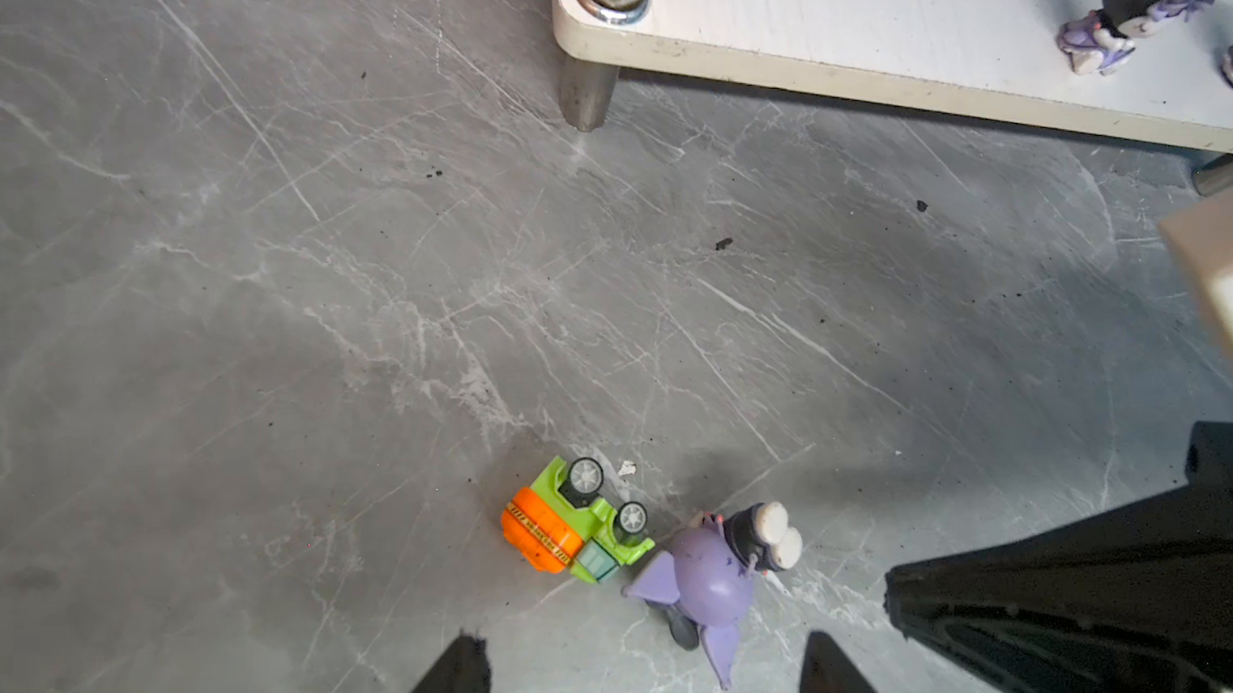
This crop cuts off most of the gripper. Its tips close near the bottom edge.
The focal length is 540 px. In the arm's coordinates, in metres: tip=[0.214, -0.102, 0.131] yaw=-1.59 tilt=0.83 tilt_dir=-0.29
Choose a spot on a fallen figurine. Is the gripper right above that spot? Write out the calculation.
Fallen figurine: pixel (706, 577)
Where the gripper would land: (546, 605)
Gap right in the picture ≈ 0.052 m
Gap up in the picture ≈ 0.009 m
Picture right, in the arm's axes = (cos(yaw), sin(yaw)) = (cos(-1.59), sin(-1.59)) = (-0.019, -1.000)
Picture up, in the arm's axes = (-sin(yaw), cos(yaw)) = (1.000, -0.019)
Move = gap right × picture right + gap up × picture up = 0.052 × (-0.019, -1.000) + 0.009 × (1.000, -0.019) = (0.008, -0.052) m
New position = tip + move = (0.214, -0.102) + (0.008, -0.052) = (0.222, -0.154) m
Length of the move = √(0.008² + (-0.052)²) = 0.053 m
Lined up (within 0.02 m)? 0.053 ≥ 0.02, so no
